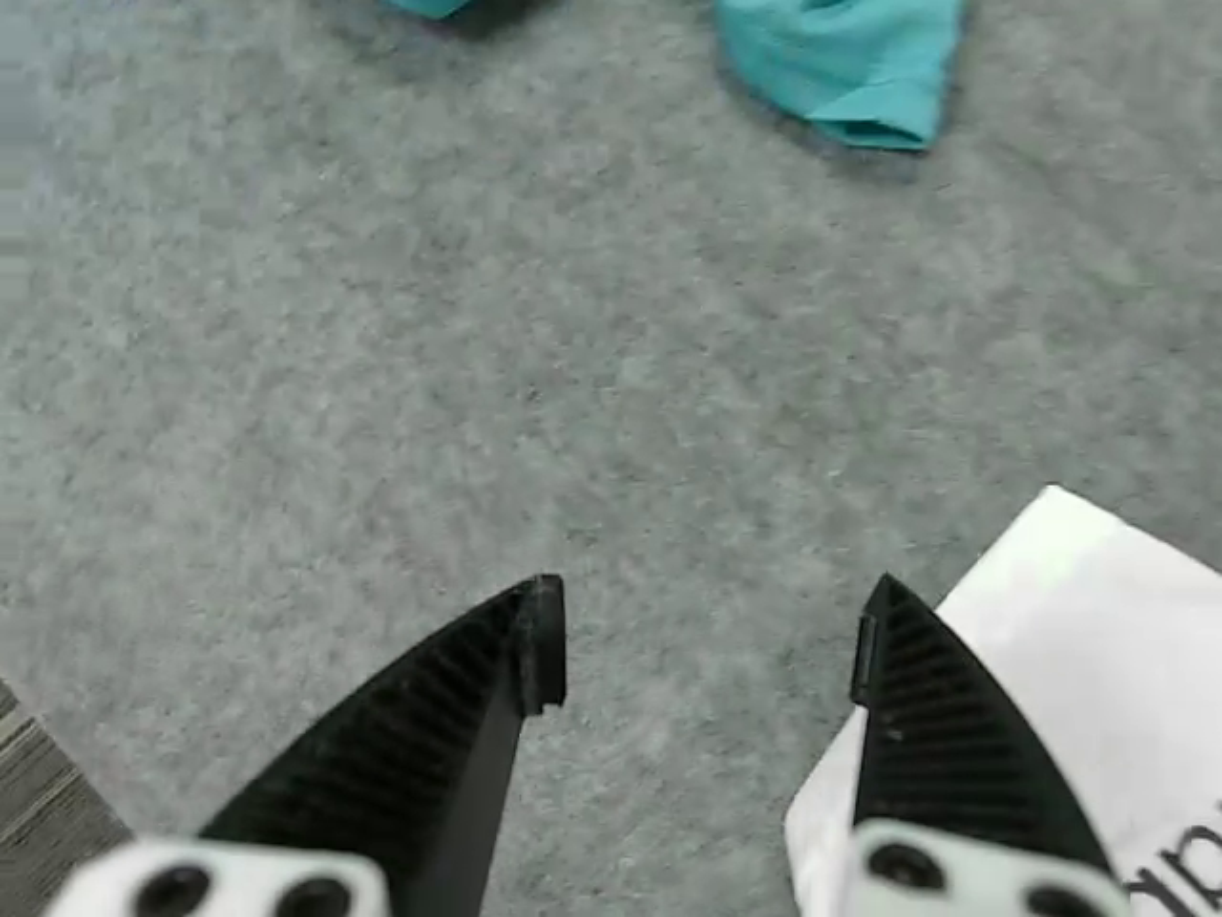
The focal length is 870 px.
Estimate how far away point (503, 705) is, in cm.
10.9
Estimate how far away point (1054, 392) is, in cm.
22.7
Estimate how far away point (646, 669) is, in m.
0.229
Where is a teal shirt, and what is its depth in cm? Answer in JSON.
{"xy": [850, 65], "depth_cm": 22.0}
